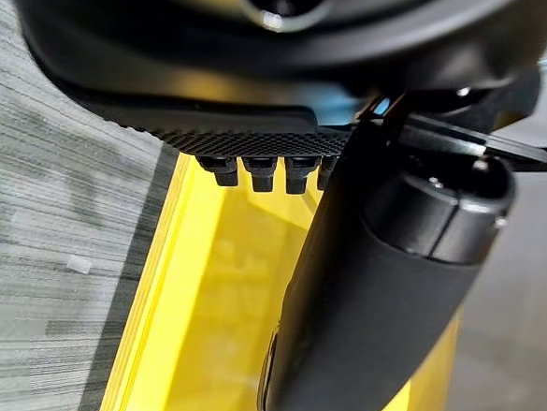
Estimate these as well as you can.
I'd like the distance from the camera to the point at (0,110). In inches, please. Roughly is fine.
19
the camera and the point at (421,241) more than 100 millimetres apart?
no
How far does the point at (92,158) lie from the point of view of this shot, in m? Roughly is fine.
0.59
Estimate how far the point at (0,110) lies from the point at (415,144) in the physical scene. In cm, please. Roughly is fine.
66
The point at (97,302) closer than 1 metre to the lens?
yes
